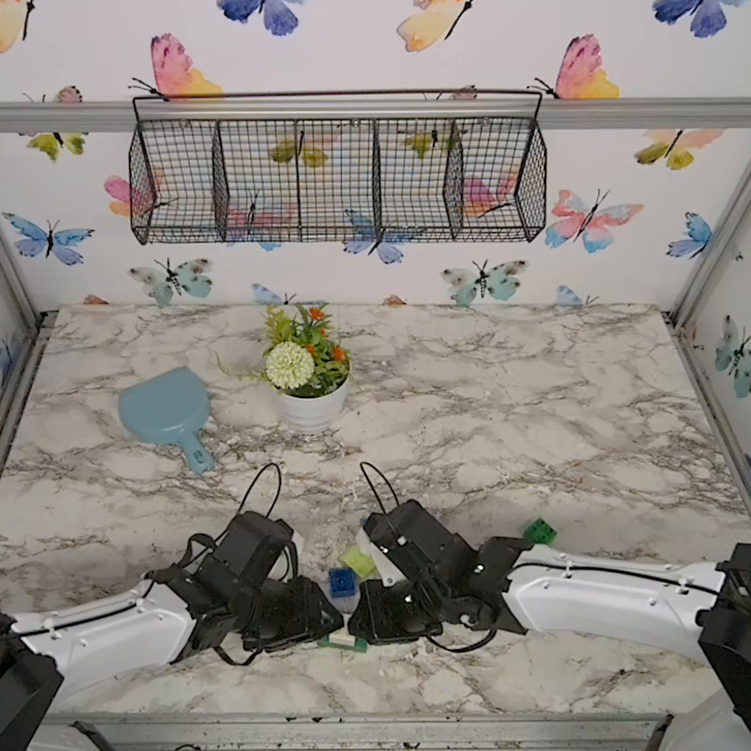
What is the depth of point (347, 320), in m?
1.240
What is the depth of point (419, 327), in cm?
122.9
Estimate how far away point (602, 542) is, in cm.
96.4
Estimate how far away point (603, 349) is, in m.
1.199
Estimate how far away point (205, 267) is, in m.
1.201
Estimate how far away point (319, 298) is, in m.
1.260
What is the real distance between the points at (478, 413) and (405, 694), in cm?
45.3
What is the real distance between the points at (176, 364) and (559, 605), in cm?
78.2
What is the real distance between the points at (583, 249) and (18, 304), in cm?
98.4
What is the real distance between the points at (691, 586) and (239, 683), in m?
0.554
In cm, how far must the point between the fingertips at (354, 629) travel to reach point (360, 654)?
4.3
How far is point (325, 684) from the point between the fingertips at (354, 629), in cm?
7.4
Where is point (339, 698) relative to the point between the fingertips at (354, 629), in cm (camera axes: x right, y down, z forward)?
-1.8, 8.0, -1.2
